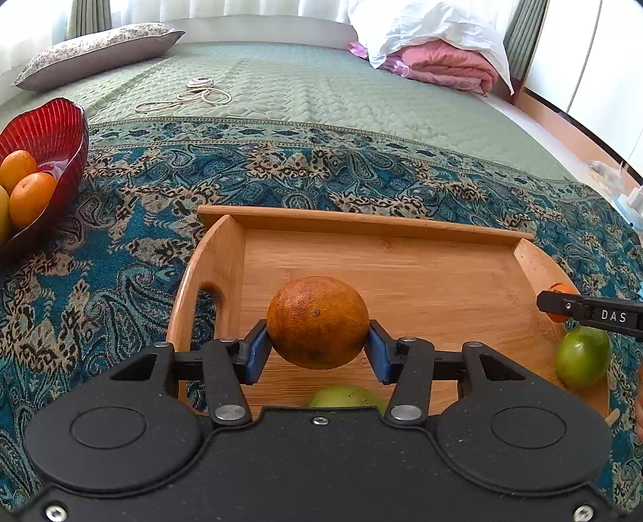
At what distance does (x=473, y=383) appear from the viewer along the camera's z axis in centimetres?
6.9

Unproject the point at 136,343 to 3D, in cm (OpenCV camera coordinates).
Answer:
(-12.2, 6.0, 16.5)

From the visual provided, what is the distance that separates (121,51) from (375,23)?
96.7 cm

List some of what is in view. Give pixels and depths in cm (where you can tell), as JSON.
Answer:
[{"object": "green fruit", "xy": [346, 396]}, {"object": "pillow", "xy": [97, 50]}, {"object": "cord", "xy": [189, 98]}, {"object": "blue paisley cloth", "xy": [133, 249], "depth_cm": 21.7}, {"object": "red bowl", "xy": [52, 129]}, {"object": "tray", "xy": [402, 265], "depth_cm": 25.3}]

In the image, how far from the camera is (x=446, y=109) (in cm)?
74.1

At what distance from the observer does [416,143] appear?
468mm

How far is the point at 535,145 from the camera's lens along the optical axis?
72.6cm

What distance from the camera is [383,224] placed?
26.5 cm

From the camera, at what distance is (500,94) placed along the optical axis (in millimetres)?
1219

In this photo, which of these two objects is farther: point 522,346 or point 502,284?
point 502,284

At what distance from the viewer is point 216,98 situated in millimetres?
498

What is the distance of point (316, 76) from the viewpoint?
727mm

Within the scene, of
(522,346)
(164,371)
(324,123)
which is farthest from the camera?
(324,123)

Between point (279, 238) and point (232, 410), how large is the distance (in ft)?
0.644

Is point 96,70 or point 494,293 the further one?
point 96,70

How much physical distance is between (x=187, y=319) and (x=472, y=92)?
1405 millimetres

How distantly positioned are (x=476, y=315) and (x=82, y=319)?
1.034 ft

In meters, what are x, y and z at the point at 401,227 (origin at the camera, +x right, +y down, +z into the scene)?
(0.075, -0.023, 0.270)
